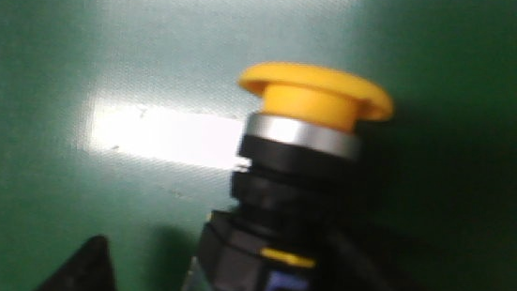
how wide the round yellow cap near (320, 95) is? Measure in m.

0.012 metres

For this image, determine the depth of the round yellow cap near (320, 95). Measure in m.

0.099 metres

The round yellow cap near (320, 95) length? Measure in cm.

3.6 centimetres

